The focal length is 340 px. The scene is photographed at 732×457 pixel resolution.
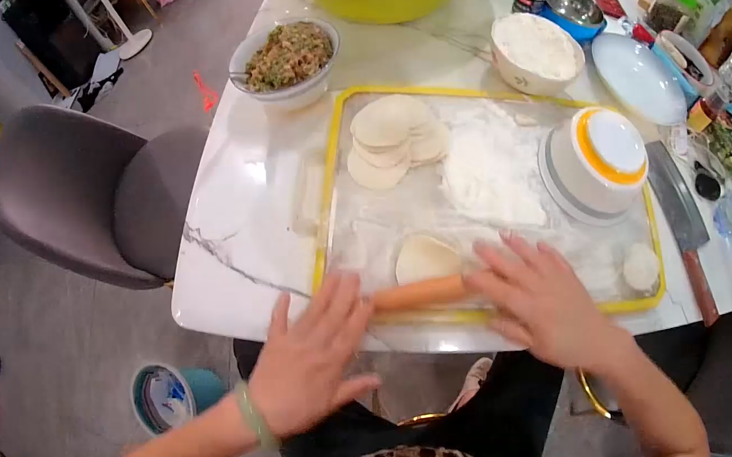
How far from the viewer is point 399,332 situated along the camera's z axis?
345 millimetres

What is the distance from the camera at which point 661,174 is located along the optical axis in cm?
36.8

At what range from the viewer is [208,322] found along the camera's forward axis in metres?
0.381

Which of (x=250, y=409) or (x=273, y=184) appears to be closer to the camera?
(x=250, y=409)

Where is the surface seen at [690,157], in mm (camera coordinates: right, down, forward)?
(541, -112, 367)

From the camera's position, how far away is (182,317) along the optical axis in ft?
1.280

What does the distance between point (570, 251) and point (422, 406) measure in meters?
0.876

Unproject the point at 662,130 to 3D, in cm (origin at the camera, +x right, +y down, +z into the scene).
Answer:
(48.9, -15.7, 38.7)

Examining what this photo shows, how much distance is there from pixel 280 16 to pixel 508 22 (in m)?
0.418

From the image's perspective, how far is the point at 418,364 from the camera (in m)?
1.021

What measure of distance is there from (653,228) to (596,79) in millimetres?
257

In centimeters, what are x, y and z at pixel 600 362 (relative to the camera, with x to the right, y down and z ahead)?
(22.0, 13.1, 25.0)

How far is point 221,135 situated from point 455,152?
32.7 cm

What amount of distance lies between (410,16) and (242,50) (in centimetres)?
30.2

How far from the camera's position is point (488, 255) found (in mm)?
320

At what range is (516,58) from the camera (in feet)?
1.207

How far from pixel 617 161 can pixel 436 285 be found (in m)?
0.240

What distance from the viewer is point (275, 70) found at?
36.2 centimetres

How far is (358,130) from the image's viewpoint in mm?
406
